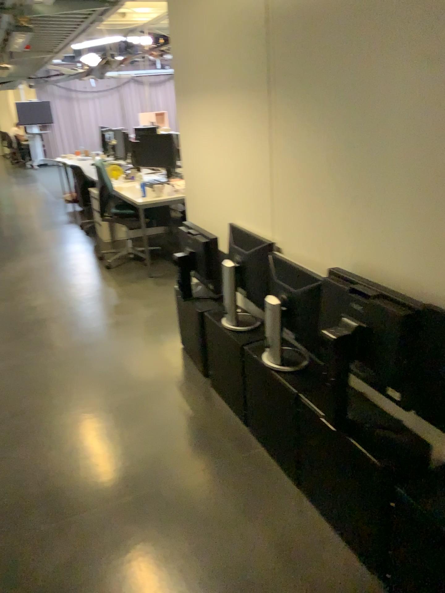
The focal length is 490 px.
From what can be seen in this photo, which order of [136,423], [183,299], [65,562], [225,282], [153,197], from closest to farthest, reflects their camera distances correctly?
[65,562] → [225,282] → [136,423] → [183,299] → [153,197]

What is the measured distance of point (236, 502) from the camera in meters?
2.00

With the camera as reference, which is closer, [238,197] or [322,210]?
[322,210]

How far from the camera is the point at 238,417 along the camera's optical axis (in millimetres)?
2492

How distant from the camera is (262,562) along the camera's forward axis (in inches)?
68.1

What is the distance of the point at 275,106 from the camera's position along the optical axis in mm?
1969

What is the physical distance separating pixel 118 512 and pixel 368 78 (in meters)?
1.82

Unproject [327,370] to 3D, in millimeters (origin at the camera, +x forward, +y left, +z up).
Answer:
(1611, -343, -263)

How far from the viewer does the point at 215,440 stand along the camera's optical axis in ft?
7.81

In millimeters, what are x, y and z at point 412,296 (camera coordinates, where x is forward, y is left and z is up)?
(1484, -574, -20)

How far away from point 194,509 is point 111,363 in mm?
1383

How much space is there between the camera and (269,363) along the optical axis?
211 centimetres

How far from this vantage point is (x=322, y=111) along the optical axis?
1.71m

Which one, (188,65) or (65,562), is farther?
(188,65)

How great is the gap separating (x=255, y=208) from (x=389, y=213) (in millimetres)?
870

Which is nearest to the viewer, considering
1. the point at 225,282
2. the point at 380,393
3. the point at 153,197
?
the point at 380,393

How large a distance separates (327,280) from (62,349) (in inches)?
88.2

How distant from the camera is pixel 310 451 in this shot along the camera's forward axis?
1.88 meters

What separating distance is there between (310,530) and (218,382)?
96 cm

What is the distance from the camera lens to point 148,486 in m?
2.11

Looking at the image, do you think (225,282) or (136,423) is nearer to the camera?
(225,282)

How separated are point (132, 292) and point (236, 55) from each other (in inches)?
102

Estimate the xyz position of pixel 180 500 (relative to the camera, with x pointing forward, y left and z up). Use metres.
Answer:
(2.02, 0.17, -0.86)
